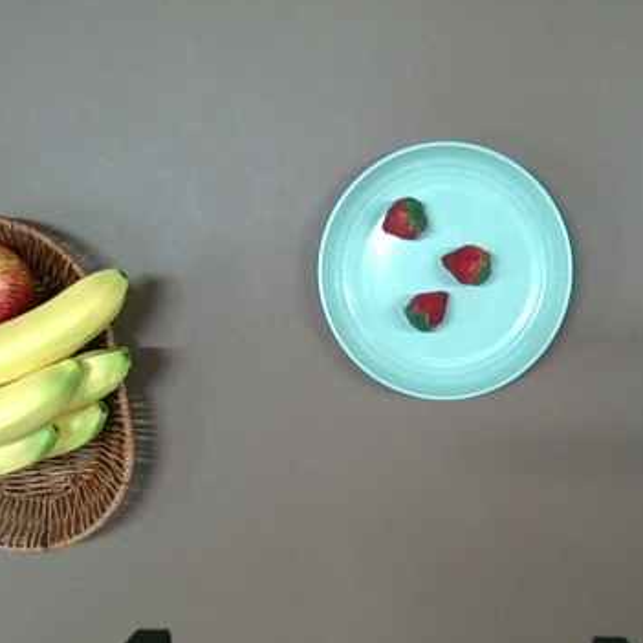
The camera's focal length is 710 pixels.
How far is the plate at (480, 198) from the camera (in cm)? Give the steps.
Actual span ≈ 19.8 cm
Opposite edges: (446, 141), (446, 398)
Span in the image = 398 - 141 = 257 px
Depth = focal length · actual span / span in the image = 710 · 19.8 / 257 = 54.7 cm
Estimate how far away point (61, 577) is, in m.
0.643
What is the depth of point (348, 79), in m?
0.547
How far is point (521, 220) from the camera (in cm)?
56.0
